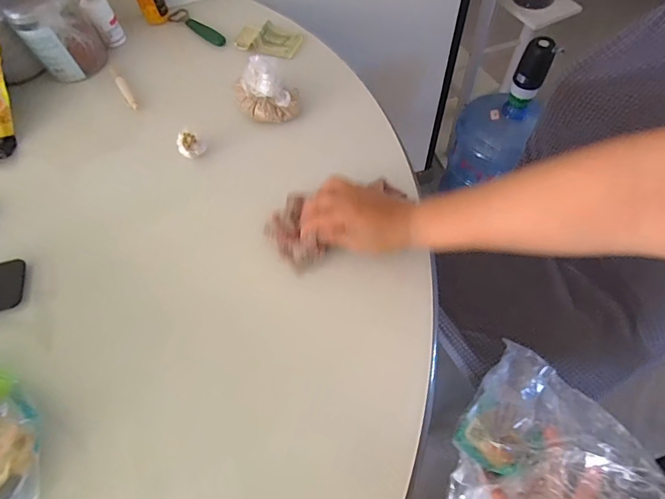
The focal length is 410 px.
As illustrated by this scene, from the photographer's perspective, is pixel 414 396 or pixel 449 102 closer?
pixel 414 396

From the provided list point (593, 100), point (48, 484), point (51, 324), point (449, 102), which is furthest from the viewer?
point (449, 102)

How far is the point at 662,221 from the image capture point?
0.907 feet

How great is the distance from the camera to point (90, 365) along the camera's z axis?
45.9 cm

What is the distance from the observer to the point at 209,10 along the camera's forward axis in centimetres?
72.4

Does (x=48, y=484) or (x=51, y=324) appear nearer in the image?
(x=48, y=484)

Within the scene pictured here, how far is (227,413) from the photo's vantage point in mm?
474

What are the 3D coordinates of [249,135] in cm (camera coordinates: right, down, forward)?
(-11.8, -16.3, 58.3)

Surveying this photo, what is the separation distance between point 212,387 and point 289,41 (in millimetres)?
545

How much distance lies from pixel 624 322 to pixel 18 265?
912 millimetres

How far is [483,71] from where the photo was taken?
1.332 m

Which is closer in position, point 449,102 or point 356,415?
point 356,415

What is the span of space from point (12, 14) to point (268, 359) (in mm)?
606

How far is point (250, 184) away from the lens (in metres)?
0.563

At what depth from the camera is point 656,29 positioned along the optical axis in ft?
1.911

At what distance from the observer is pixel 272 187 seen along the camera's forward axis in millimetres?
558

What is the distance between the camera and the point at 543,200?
12.82 inches

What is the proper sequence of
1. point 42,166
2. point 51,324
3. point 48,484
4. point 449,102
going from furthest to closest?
point 449,102 → point 42,166 → point 51,324 → point 48,484

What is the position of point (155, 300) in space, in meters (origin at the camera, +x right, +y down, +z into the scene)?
(-0.226, 0.065, 0.520)

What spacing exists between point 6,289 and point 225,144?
1.044 feet

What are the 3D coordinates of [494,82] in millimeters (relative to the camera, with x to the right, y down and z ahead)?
(540, -555, 1354)

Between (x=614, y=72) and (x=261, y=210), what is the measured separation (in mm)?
574

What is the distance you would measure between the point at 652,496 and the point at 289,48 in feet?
2.339
